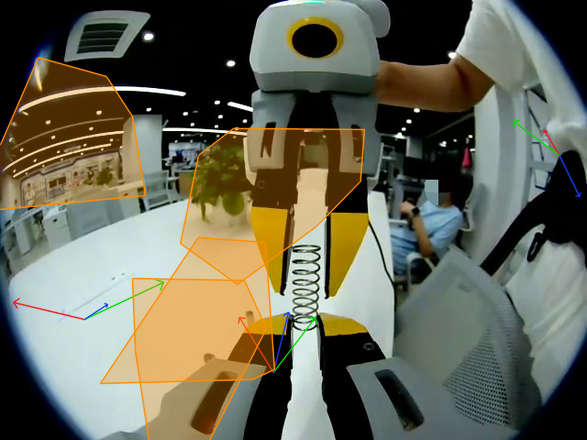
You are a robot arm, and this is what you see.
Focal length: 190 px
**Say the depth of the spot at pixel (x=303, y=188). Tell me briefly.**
Its depth is about 153.8 cm.

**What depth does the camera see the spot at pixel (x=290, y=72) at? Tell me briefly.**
It's roughly 8.8 cm from the lens.

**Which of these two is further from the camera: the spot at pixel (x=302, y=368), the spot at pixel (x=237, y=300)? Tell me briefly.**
My answer is the spot at pixel (x=237, y=300).

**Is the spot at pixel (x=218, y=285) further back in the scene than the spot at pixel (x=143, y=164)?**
no

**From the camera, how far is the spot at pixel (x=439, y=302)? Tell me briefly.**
It's 21.9 cm away.

